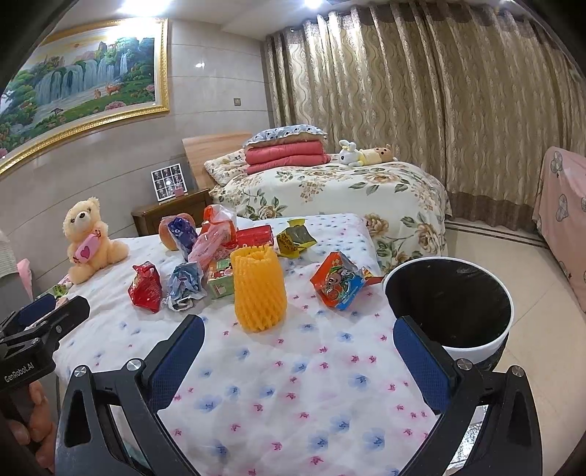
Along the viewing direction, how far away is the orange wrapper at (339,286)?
Around 9.6 in.

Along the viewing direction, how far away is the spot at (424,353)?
Around 2.9 in.

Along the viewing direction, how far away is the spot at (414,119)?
Around 59.2 in.

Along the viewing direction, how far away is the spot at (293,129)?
Around 54.8 in.

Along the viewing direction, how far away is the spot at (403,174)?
Around 37.7 in.

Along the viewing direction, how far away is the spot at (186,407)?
Around 5.4 in.

